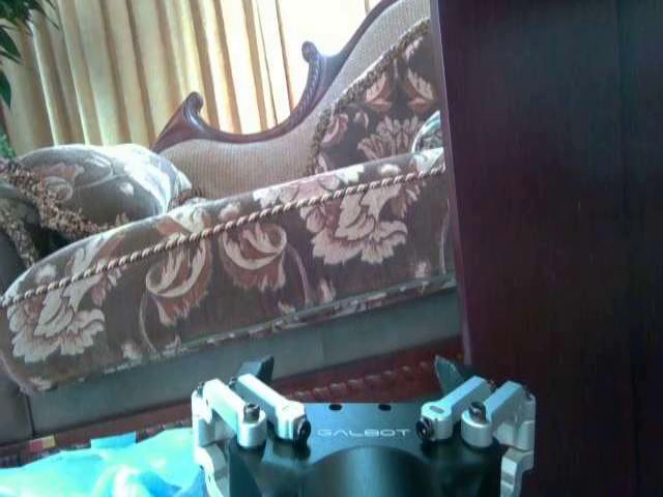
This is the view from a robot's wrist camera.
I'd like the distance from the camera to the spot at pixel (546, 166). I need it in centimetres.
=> It's 35.4 centimetres away.
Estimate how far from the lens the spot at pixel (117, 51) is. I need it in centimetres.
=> 212.0 centimetres, roughly.
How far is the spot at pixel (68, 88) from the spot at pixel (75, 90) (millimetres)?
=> They're about 36 millimetres apart.
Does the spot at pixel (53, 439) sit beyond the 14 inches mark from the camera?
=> Yes
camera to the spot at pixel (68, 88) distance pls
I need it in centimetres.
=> I'd say 212.4 centimetres.
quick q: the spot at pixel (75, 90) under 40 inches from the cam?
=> No
